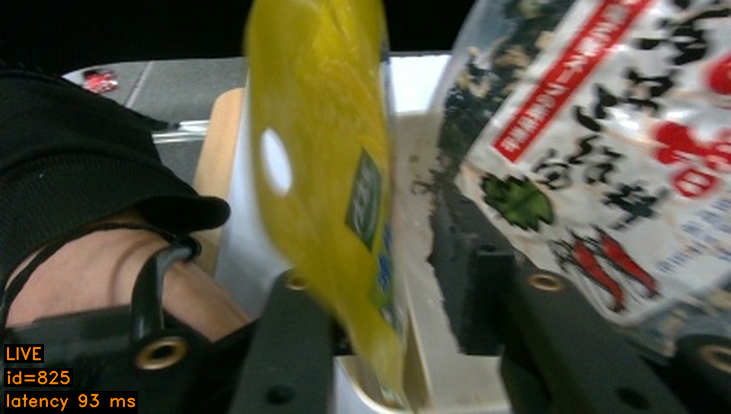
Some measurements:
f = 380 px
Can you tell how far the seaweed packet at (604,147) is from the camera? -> 0.132 meters
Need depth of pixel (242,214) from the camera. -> 0.282 meters
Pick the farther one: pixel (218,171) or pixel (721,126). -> Pixel (218,171)
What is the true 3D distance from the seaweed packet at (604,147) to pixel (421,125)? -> 0.092 meters
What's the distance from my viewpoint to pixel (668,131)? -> 0.119 meters
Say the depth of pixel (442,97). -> 0.180 meters
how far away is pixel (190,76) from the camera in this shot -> 1.457 meters
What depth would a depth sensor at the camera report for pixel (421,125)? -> 0.202 meters
